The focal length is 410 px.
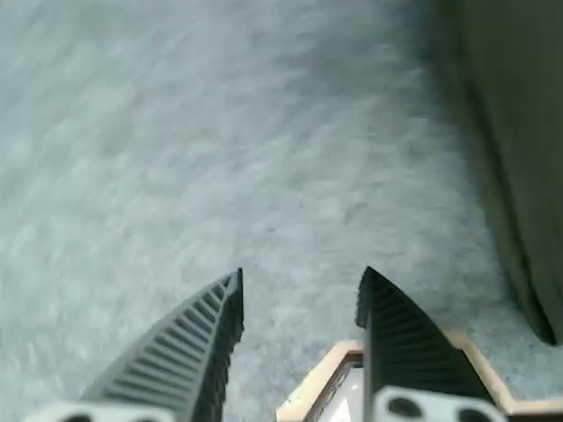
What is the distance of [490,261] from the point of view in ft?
0.723

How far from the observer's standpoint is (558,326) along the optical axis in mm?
229

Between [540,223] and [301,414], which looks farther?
[301,414]

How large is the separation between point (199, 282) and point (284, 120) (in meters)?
0.100

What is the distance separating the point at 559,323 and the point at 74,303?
0.272 m

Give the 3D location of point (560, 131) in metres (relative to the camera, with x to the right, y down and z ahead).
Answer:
(0.135, -0.039, 0.199)

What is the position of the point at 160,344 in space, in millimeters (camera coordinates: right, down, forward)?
(-28, 30, 93)

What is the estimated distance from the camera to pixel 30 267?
0.732ft

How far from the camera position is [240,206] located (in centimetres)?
21.1

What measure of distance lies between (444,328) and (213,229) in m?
0.142

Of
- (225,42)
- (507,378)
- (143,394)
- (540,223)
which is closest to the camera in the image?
(143,394)

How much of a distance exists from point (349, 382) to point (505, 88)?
17.8 cm

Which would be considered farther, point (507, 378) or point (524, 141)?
point (507, 378)

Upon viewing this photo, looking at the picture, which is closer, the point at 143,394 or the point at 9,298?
the point at 143,394

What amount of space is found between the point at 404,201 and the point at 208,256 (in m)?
0.107

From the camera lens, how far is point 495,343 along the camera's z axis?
237 millimetres

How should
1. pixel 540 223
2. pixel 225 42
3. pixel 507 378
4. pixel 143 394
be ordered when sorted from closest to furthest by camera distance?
pixel 143 394, pixel 225 42, pixel 540 223, pixel 507 378

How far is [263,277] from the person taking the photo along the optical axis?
22.4 centimetres

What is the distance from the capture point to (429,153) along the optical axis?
20.2 cm

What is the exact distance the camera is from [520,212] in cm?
21.2

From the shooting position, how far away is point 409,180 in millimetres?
207

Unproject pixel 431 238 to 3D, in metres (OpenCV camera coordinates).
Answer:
(0.079, 0.015, 0.216)

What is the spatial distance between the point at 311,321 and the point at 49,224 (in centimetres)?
15.1
